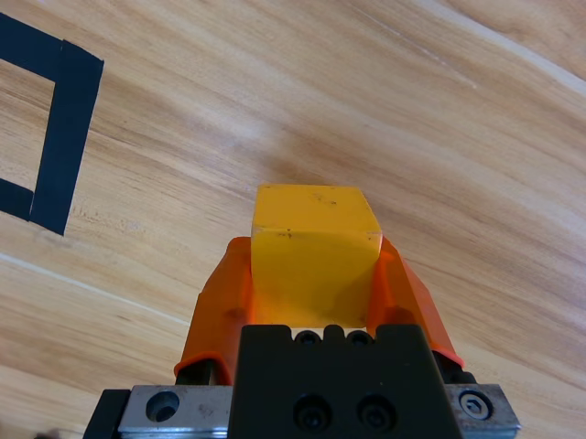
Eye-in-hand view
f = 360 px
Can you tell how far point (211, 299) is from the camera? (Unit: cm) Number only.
10.7
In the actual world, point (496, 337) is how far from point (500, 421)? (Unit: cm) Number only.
18.6
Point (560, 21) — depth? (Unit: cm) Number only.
16.0
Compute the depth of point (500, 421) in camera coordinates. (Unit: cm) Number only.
7.4
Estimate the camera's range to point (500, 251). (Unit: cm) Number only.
20.7
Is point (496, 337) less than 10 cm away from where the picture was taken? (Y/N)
N
